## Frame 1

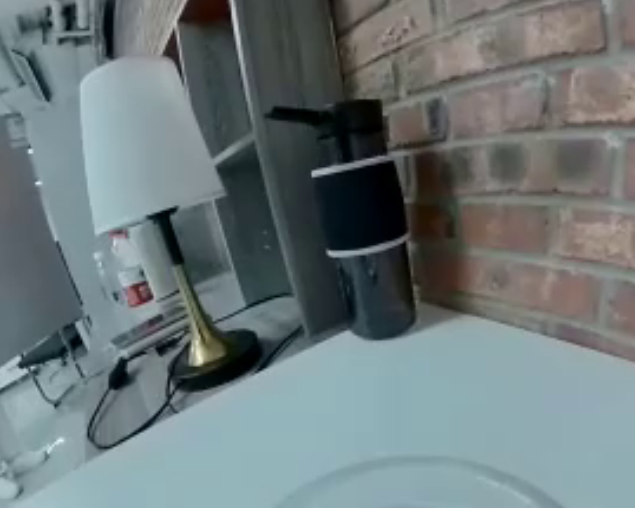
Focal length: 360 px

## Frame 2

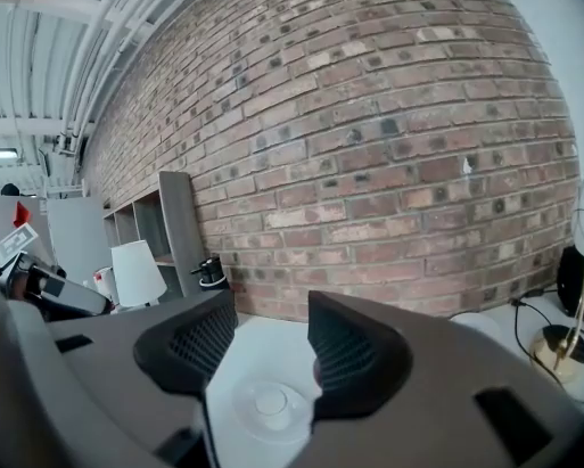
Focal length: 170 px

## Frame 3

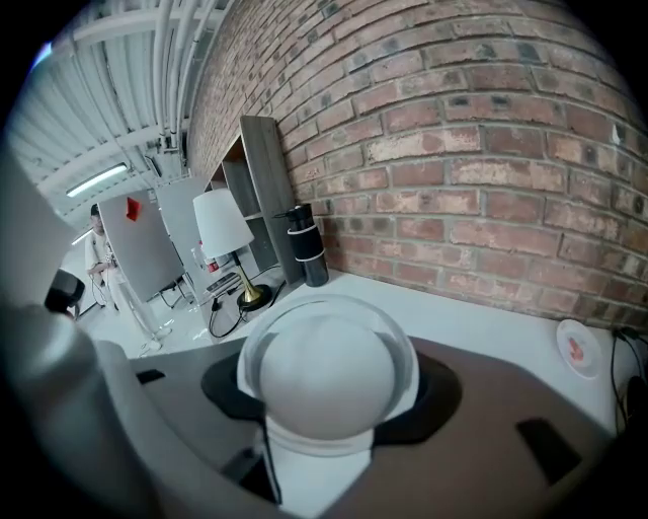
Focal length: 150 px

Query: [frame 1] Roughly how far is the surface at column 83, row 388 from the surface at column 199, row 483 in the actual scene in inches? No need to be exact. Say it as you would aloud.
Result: Eighteen inches
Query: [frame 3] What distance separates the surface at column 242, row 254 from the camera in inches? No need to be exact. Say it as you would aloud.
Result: Forty-two inches
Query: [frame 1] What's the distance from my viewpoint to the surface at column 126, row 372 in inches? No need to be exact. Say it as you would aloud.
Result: Twenty-one inches
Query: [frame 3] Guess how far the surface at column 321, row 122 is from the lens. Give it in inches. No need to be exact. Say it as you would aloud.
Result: Thirteen inches
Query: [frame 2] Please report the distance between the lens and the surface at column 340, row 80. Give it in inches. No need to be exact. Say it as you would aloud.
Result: Thirteen inches
